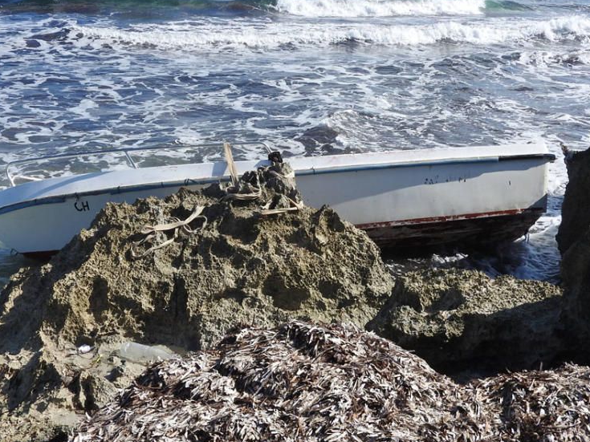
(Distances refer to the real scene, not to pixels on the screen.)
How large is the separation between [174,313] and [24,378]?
37.9 inches

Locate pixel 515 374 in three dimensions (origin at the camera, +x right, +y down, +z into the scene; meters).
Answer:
(0.95, 0.66, 3.16)

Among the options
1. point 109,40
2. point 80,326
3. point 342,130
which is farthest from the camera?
point 109,40

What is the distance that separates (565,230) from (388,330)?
11.1 ft

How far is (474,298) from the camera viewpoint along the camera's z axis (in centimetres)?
421

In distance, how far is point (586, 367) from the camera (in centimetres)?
323

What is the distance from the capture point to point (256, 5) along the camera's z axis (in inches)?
858

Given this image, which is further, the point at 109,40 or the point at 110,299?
the point at 109,40

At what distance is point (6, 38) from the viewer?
53.8 feet

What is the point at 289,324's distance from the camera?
10.7 feet

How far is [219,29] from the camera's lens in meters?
18.0

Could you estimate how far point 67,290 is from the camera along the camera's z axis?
167 inches

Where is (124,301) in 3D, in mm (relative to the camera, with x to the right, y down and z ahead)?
(-1014, 478, 4343)

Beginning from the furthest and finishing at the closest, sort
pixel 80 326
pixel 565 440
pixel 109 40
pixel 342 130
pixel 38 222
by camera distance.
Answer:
pixel 109 40 → pixel 342 130 → pixel 38 222 → pixel 80 326 → pixel 565 440

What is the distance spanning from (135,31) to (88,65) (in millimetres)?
3610

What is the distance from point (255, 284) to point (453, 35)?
15546 mm

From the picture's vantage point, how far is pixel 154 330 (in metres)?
4.32

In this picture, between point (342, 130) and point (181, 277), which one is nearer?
point (181, 277)

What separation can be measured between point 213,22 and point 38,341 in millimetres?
16144

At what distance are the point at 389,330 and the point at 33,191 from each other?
384 centimetres

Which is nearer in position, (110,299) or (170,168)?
(110,299)

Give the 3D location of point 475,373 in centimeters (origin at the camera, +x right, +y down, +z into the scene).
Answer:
(97, 82, 394)

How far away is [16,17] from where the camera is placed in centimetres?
1936
